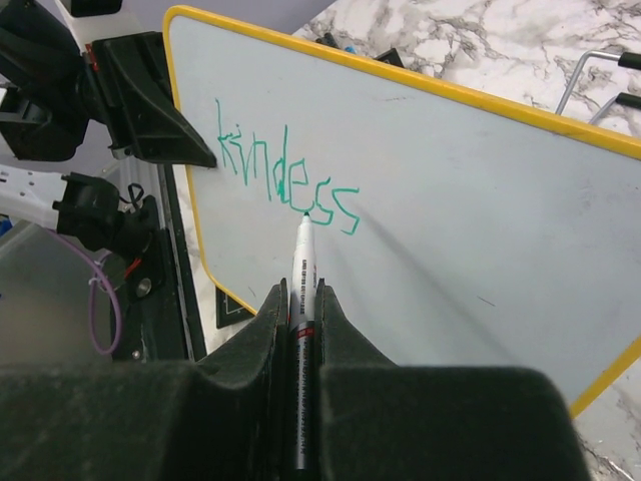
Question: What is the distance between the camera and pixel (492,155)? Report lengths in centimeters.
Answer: 18.7 cm

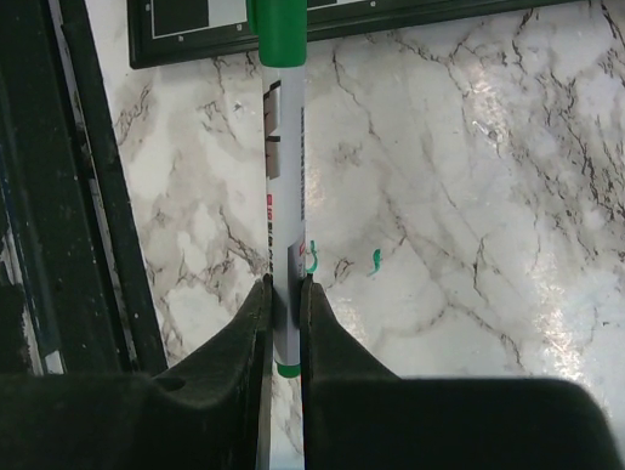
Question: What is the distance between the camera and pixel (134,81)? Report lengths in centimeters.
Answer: 29.5 cm

